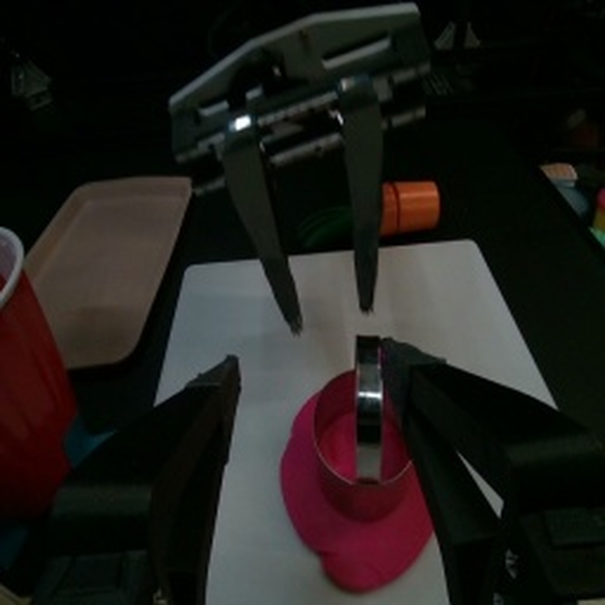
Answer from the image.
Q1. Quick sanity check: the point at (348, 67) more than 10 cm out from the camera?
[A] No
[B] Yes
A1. [B]

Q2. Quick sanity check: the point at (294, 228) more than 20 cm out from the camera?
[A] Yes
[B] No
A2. [A]

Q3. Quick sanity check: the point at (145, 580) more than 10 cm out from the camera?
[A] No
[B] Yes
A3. [A]

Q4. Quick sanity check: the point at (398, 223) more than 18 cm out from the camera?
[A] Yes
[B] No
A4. [A]

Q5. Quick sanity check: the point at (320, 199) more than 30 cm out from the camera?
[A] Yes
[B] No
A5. [A]

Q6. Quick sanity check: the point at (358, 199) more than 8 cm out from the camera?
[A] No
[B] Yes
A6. [B]

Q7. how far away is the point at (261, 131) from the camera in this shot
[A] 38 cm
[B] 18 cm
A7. [B]

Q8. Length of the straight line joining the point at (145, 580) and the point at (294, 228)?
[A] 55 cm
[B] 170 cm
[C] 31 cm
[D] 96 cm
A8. [C]

